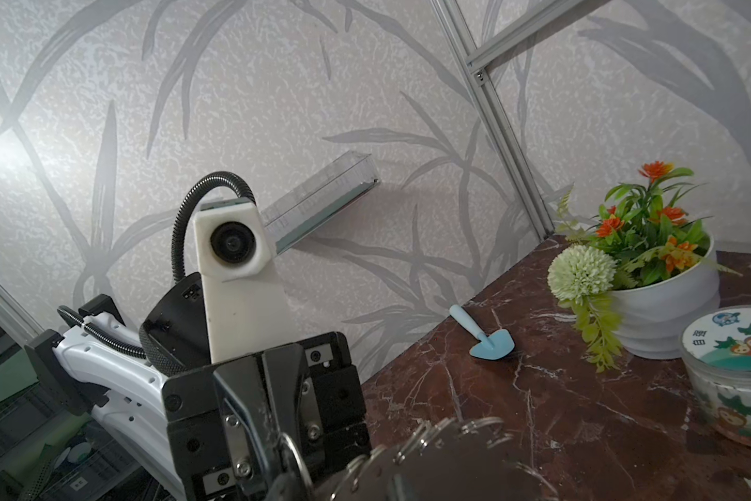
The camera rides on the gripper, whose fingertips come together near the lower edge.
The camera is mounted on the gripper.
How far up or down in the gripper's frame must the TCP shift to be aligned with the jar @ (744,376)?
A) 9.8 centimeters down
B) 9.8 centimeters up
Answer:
A) 9.8 centimeters down
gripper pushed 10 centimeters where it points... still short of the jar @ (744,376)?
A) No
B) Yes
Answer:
B) Yes
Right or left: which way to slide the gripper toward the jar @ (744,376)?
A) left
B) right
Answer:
B) right
